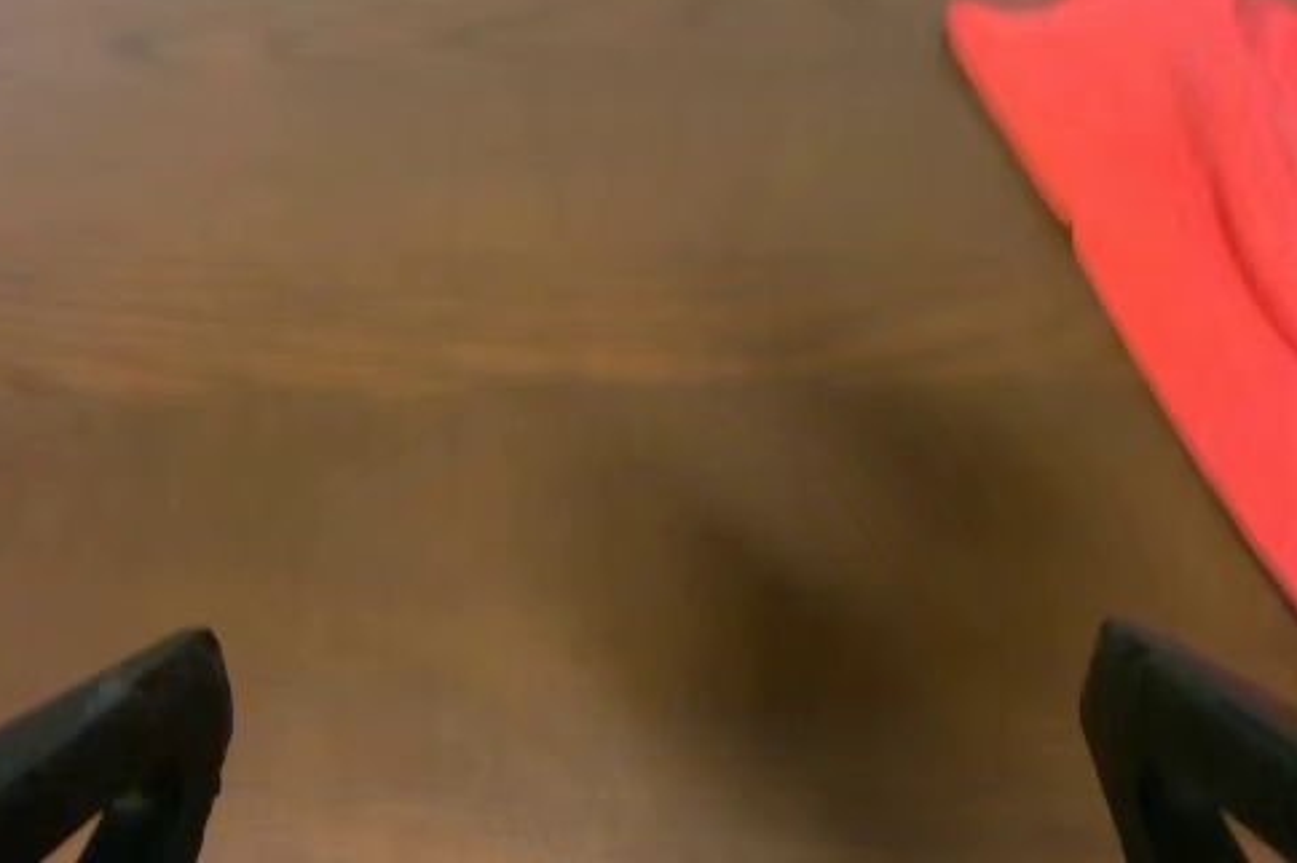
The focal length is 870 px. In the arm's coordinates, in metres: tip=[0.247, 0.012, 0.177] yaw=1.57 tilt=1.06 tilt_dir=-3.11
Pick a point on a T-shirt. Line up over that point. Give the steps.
T-shirt: pixel (1284, 207)
Where the gripper would land: below the picture
Offset right in the picture ~ 0.260 m
Offset up in the picture ~ 0.251 m
Picture right, in the arm's axes = (cos(yaw), sin(yaw)) = (cos(1.57), sin(1.57)) = (0.001, 1.000)
Picture up, in the arm's axes = (-sin(yaw), cos(yaw)) = (-1.000, 0.001)
Move = offset right * picture right + offset up * picture up = 0.260 * (0.001, 1.000) + 0.251 * (-1.000, 0.001) = (-0.251, 0.260) m
Goal = tip + move = (0.247, 0.012) + (-0.251, 0.260) = (-0.004, 0.272) m
Distance to move = sqrt((-0.251)**2 + 0.260**2) = 0.361 m
Lined up already (within 0.02 m)? 0.361 >= 0.02, so no
